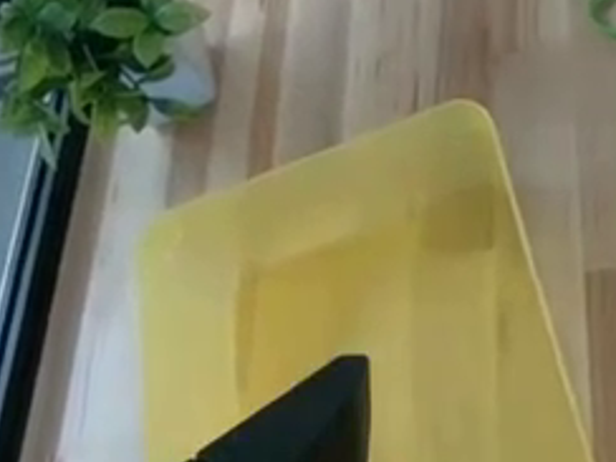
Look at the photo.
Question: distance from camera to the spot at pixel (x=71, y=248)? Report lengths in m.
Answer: About 0.540 meters.

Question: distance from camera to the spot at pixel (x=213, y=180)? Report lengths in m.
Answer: About 0.511 meters.

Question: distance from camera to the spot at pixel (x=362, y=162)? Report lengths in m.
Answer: About 0.408 meters.

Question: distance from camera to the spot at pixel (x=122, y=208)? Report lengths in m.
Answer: About 0.536 meters.

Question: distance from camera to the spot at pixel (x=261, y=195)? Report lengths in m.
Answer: About 0.421 meters.

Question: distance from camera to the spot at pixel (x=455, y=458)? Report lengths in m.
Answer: About 0.371 meters.

